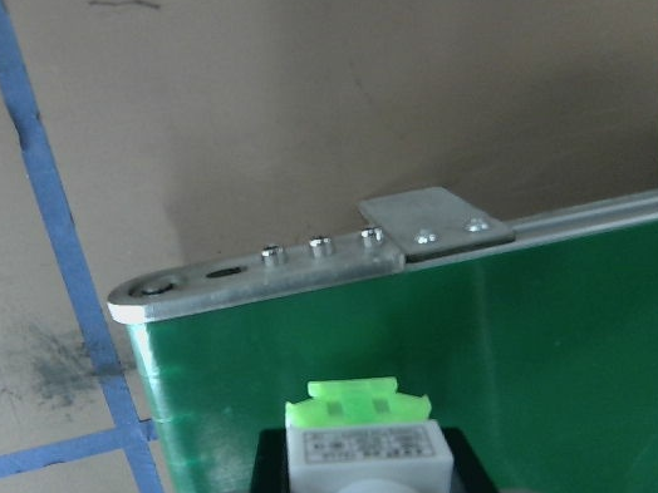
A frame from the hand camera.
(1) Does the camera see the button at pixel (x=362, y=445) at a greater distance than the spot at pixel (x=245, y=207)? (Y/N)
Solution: N.
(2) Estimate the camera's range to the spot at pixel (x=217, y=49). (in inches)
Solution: 8.0 inches.
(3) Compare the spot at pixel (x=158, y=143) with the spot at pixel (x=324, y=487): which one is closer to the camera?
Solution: The spot at pixel (x=324, y=487).
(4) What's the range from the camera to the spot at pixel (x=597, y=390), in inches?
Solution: 7.3 inches.
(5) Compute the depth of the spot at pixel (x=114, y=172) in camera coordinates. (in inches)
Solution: 8.3 inches.
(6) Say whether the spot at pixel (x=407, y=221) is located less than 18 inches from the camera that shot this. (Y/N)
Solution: Y.
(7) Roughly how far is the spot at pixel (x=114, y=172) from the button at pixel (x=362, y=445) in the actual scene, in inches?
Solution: 5.4 inches.
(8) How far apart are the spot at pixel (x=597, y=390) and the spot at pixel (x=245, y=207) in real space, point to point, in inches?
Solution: 5.4 inches.
